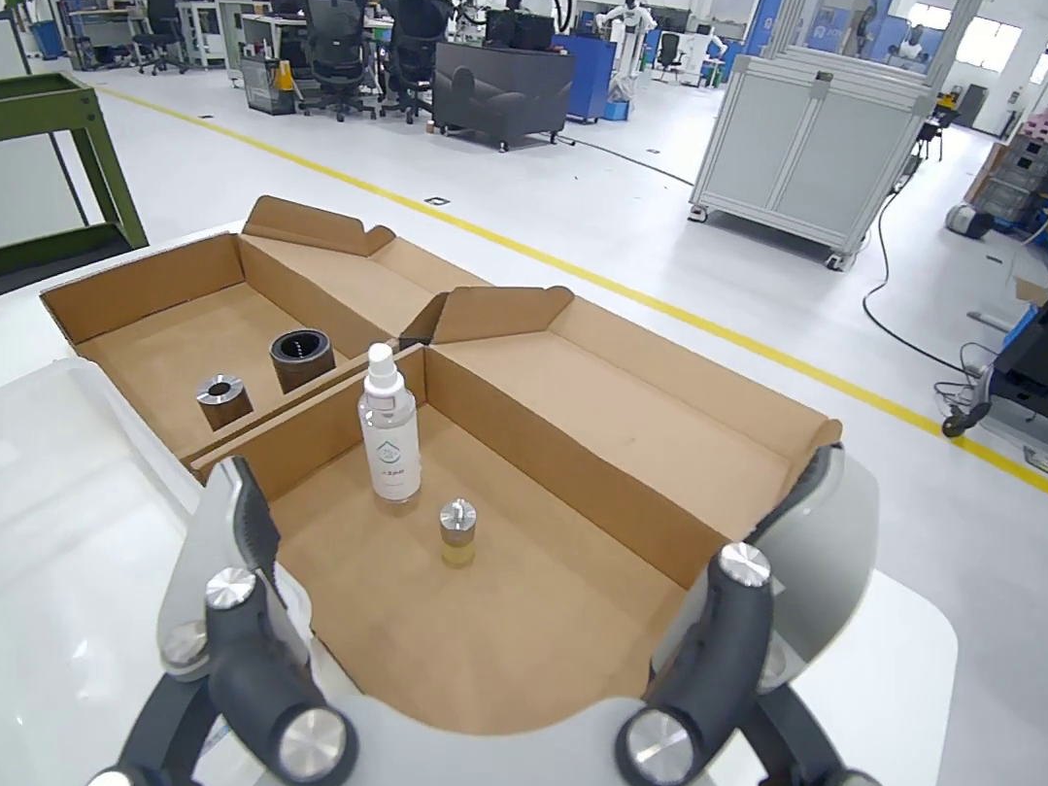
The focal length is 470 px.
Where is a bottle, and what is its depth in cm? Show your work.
Position in the image: (392, 438)
Opposite edges: (361, 426), (416, 421)
Apparent size = √((416 − 361)² + (426 − 421)²) = 55 px
Real size ≈ 3.8 cm
Depth = focal length × real size ÷ apparent size = 470 × 3.8 ÷ 55 = 32.5 cm
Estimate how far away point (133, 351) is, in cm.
48.6
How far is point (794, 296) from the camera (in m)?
2.050
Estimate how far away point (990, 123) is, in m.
4.067
